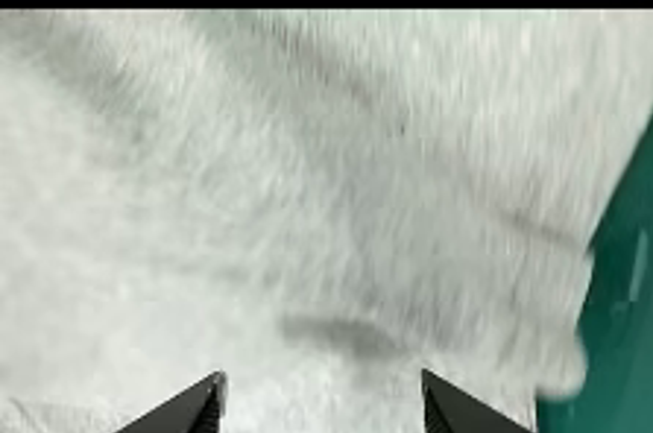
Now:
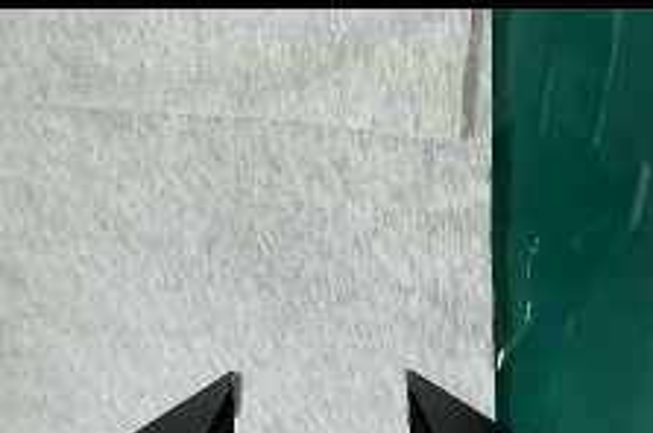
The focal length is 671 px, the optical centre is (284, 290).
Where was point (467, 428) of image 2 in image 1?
on the gripper
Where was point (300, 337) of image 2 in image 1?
out of view
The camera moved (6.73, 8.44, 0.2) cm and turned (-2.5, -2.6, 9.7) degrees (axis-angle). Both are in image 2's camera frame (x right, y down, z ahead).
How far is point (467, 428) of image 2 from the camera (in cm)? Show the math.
In image 1: it moves with the camera, so can't triangulate
Depth by eye ≈ 13.6 cm
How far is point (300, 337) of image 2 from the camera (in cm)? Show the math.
In image 1: out of view, so can't triangulate
Depth by eye ≈ 28.2 cm
